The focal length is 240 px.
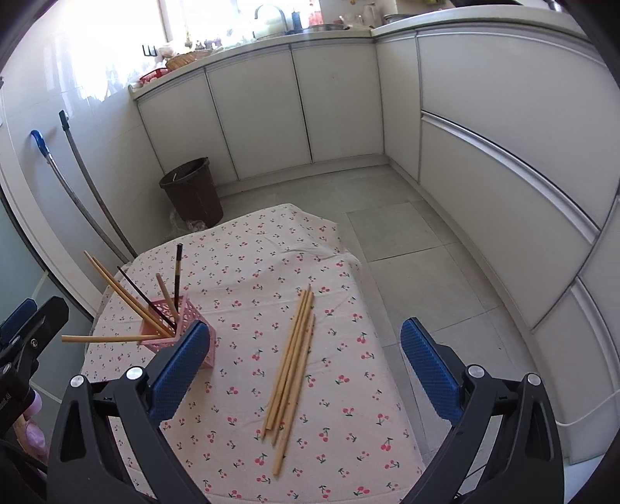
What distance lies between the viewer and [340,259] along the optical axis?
436 millimetres

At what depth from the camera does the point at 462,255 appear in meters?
0.699

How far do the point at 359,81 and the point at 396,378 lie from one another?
3.907 feet

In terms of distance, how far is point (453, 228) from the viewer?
0.767 m

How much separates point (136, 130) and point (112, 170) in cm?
30.7

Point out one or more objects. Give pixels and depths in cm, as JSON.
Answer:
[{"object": "tiled floor", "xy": [411, 240], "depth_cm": 79.5}]

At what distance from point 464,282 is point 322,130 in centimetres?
92.9

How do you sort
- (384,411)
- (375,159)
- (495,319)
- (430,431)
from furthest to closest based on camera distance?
(375,159) > (495,319) > (430,431) > (384,411)

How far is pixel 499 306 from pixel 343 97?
1.076m

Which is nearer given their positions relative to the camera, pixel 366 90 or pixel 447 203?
pixel 447 203

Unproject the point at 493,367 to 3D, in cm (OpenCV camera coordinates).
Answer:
(47.7, 28.2, 41.7)

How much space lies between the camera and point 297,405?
0.854ft

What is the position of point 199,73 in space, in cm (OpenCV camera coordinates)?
(-48.8, -83.7, 77.4)

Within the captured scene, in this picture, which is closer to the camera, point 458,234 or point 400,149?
point 458,234

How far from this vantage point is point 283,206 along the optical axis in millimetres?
583

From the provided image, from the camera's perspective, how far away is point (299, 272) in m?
0.426

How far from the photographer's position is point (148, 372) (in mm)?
65

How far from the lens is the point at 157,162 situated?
1.021m
